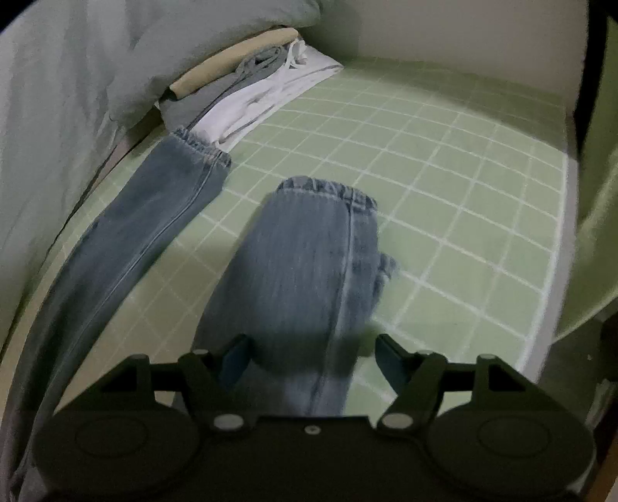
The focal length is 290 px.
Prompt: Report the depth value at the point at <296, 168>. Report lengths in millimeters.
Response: Somewhere near 274 mm.

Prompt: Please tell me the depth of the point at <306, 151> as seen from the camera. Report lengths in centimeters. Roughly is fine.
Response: Roughly 29 cm from the viewpoint.

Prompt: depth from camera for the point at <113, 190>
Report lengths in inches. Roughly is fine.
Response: 15 in from the camera.

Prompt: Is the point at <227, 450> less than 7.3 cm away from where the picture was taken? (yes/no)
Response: yes

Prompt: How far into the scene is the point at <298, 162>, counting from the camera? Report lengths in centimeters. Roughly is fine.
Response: The point at <298, 162> sits about 28 cm away.

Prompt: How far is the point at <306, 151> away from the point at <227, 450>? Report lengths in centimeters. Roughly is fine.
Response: 29 cm

